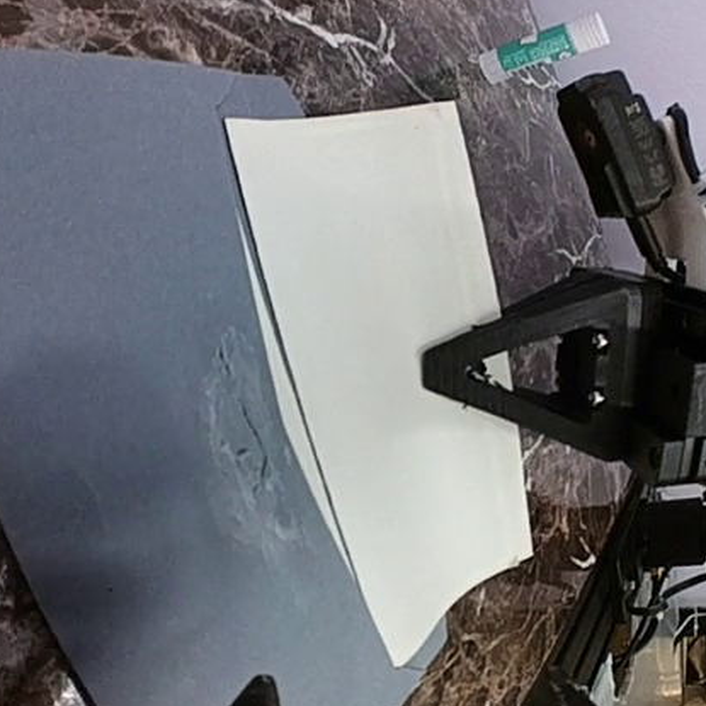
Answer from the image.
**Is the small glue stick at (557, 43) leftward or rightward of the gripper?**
right

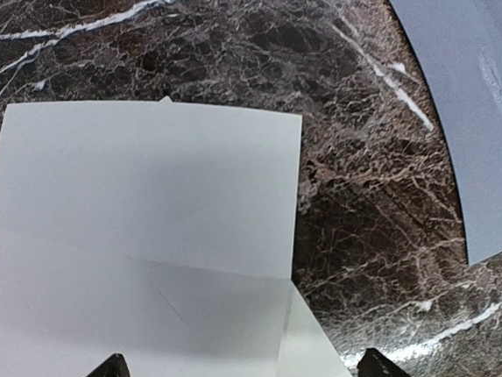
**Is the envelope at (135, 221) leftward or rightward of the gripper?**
left

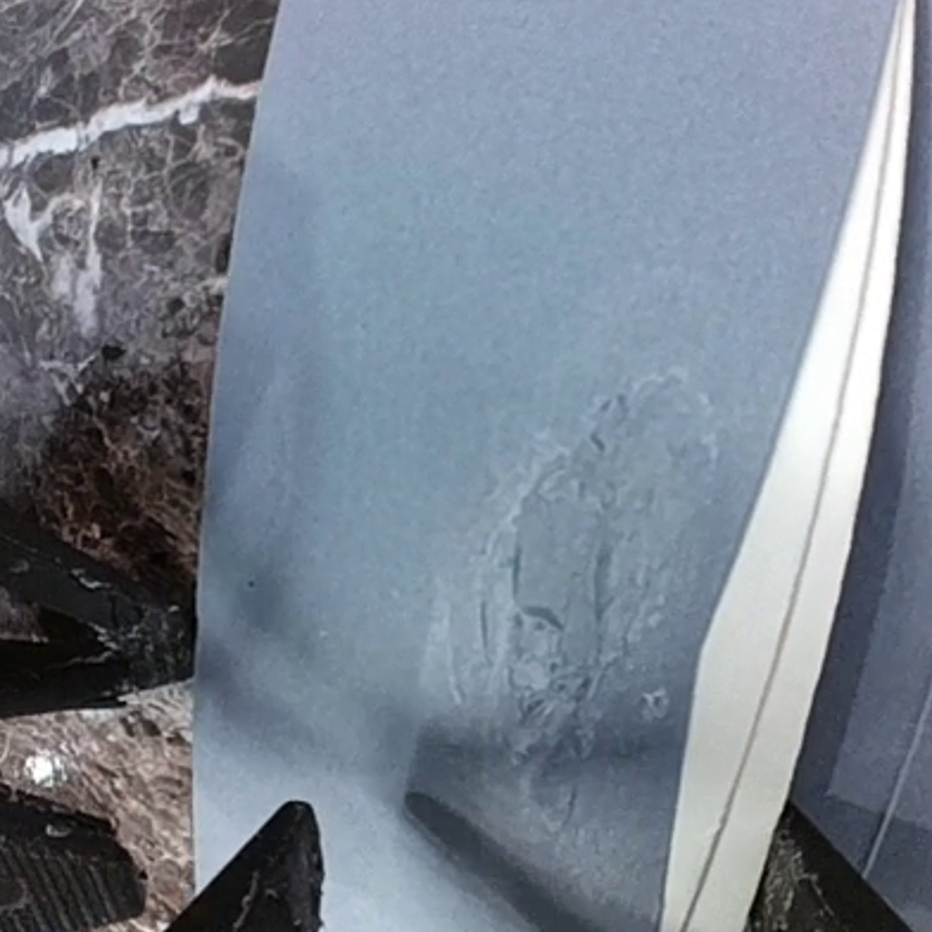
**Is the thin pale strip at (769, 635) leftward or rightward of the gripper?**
right

